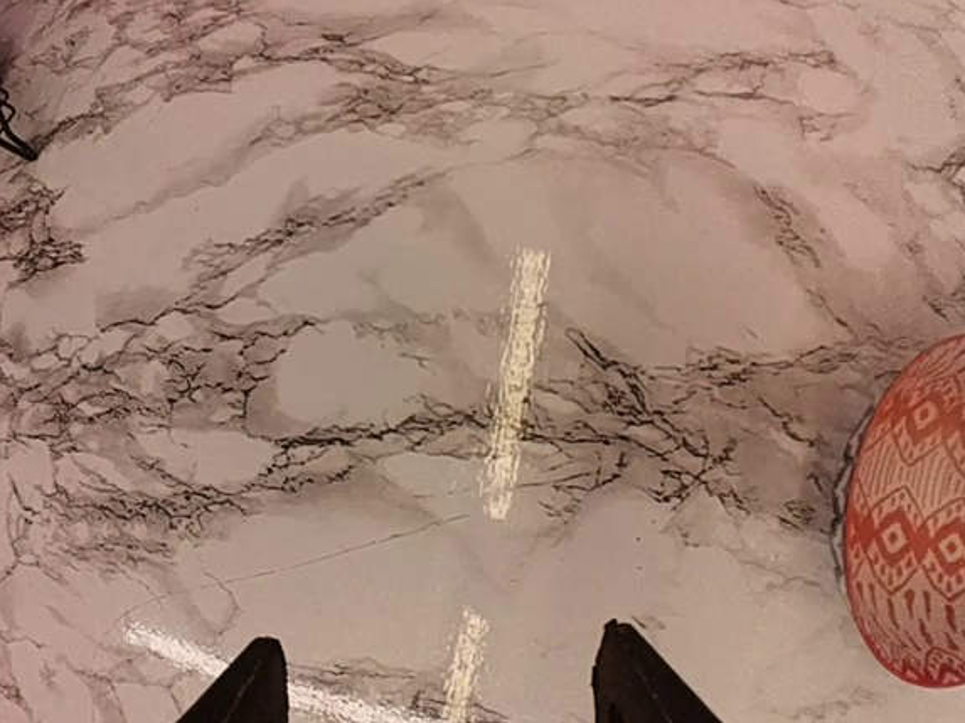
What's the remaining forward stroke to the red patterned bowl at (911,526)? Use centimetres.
6.1
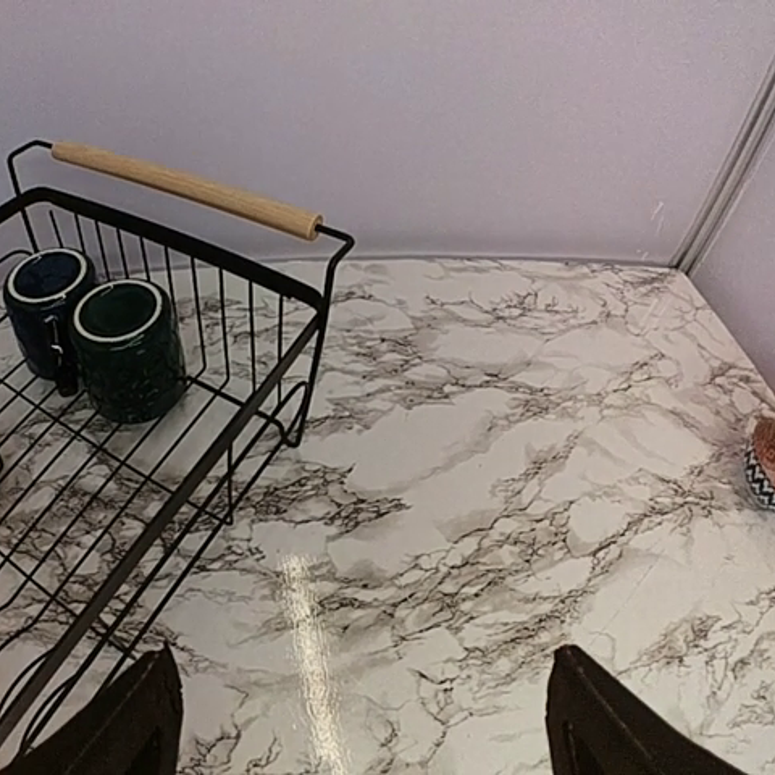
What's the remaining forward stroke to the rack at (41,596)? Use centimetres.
18.1
